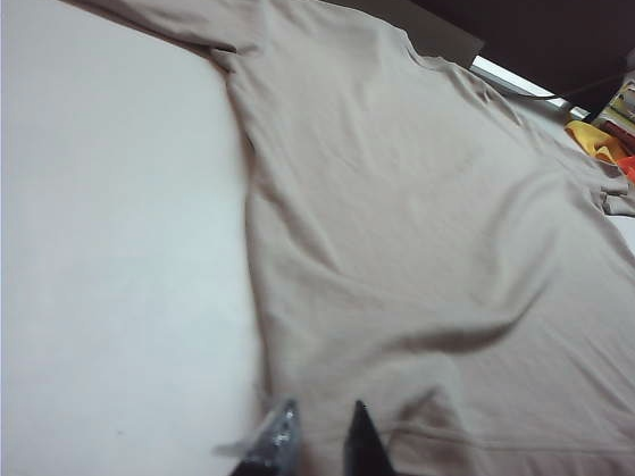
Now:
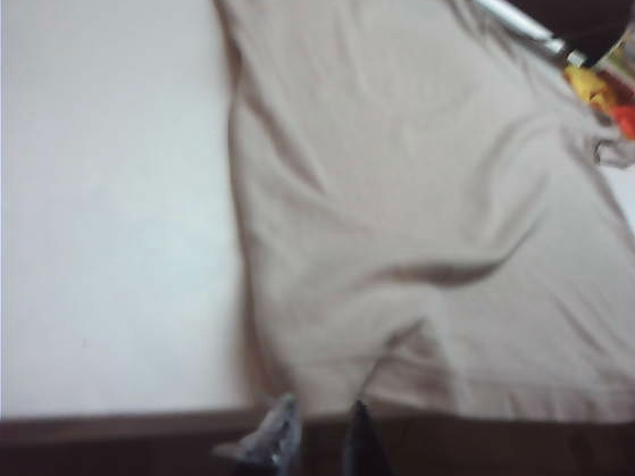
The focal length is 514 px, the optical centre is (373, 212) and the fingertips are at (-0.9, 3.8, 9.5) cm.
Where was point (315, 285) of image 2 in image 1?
[329, 361]
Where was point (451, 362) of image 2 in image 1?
[467, 431]
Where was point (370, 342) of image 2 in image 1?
[384, 415]
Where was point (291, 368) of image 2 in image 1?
[308, 446]
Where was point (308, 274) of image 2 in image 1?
[322, 351]
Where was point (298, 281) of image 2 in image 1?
[312, 358]
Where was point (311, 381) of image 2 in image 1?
[328, 457]
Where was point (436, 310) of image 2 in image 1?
[449, 378]
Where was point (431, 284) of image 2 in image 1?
[442, 352]
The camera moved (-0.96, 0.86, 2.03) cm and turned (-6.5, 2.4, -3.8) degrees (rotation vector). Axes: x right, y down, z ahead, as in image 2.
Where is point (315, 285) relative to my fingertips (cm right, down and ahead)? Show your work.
Same point in image 1: (329, 361)
Lens distortion: small
Without the rotation = (329, 361) rotated by (6.5, -2.4, 3.8) degrees = (301, 296)
Disparity in x = 301 - 315 = -14 px
Pixels from centre = 301 - 373 = -72 px
Depth = (focal length · move right - pixels from centre · move ahead) / disparity = (514 · (-0.96) - (-72) · 2.03) / (-14) = (-493.44 - (-146.16)) / (-14) = -347.28 / (-14) = 24.8 cm
Right of the camera = (x - centre x) · depth / focal length = (315 - 373) · 24.8 / 514 = -2.8 cm
Down from the camera = (y - centre y) · depth / focal length = (285 - 212) · 24.8 / 514 = 3.5 cm
From the fingertips = (right, down, depth) - fingertips = (-2.8, 3.5, 24.8) - (-0.9, 3.8, 9.5) = (-1.9, -0.3, 15.3) cm
Between the fingers? no
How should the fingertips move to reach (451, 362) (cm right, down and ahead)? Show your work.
Same point in image 1: (467, 431)
Lens distortion: small
Without the rotation = (467, 431) rotated by (6.5, -2.4, 3.8) degrees = (429, 369)
Disparity in x = 429 - 451 = -22 px
Pixels from centre = 429 - 373 = 56 px
Depth = (focal length · move right - pixels from centre · move ahead) / disparity = (514 · (-0.96) - 56 · 2.03) / (-22) = (-493.44 - 113.68) / (-22) = -607.12 / (-22) = 27.6 cm
Right of the camera = (x - centre x) · depth / focal length = (451 - 373) · 27.6 / 514 = 4.2 cm
Down from the camera = (y - centre y) · depth / focal length = (362 - 212) · 27.6 / 514 = 8.1 cm
From the fingertips = (right, down, depth) - fingertips = (4.2, 8.1, 27.6) - (-0.9, 3.8, 9.5) = (5.1, 4.3, 18.1) cm
Between the fingers? no
